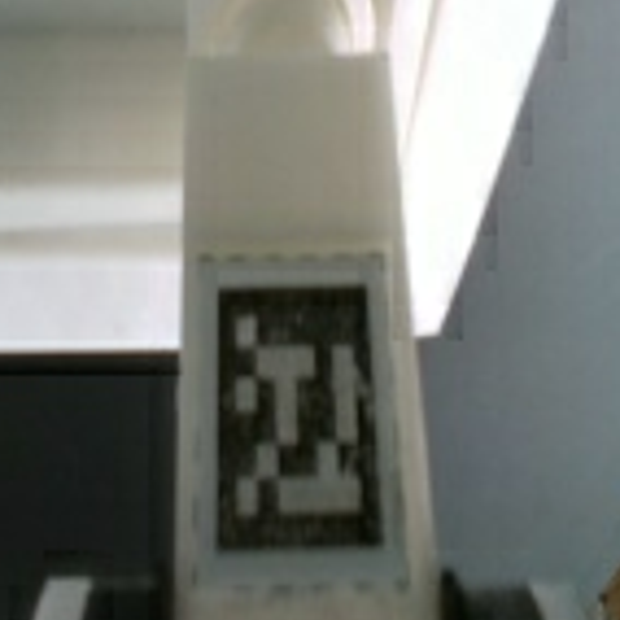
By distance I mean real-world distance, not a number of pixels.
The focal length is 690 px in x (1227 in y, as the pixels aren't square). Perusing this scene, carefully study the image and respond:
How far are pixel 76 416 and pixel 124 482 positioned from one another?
30 millimetres

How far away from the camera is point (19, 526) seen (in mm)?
252

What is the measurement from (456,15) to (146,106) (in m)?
0.063

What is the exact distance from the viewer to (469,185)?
0.144m

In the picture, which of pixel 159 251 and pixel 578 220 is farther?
pixel 578 220

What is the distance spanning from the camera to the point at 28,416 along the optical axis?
0.720 feet

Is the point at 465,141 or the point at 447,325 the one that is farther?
the point at 447,325

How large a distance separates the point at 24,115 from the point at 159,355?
82mm

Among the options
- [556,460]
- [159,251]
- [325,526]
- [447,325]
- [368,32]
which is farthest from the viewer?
[556,460]

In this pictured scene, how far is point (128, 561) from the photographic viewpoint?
27.8 centimetres

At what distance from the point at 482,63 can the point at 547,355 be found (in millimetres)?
124

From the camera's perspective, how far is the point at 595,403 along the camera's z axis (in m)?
0.256

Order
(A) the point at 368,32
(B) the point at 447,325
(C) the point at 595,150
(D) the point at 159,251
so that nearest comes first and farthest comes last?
(A) the point at 368,32, (D) the point at 159,251, (C) the point at 595,150, (B) the point at 447,325

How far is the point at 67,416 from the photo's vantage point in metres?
0.222

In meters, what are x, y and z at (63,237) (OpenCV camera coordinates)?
(-0.051, -0.008, 0.139)

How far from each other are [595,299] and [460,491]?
0.245ft

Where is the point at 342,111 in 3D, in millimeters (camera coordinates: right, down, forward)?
(4, -14, 85)

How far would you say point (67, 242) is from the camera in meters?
0.140

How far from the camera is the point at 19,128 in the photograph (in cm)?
13.4

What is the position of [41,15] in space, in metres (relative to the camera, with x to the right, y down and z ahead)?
(-0.057, -0.035, 0.143)

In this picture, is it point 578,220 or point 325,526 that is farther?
point 578,220

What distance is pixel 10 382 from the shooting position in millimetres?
209
